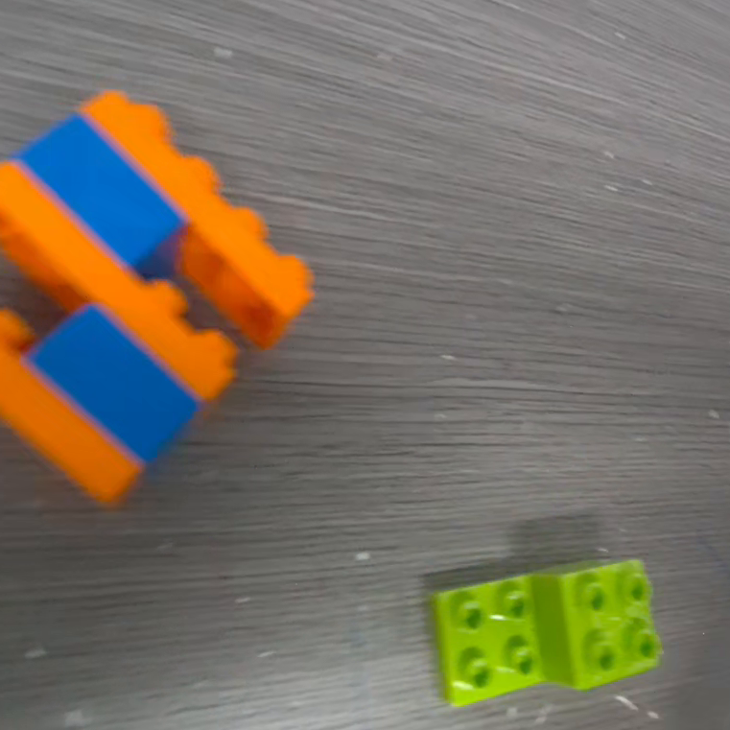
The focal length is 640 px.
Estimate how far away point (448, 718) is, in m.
0.199
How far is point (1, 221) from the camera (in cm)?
15.3
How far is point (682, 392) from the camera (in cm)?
26.7
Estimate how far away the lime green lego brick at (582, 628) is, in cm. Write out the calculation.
Actual size ~ 3.5 cm
Edges: (539, 635), (651, 618)
Size in pixels = sqrt((651 - 539)**2 + (635 - 618)**2) = 113 px
Distance = focal length * actual size / size in pixels = 640 * 3.5 / 113 = 19.8 cm
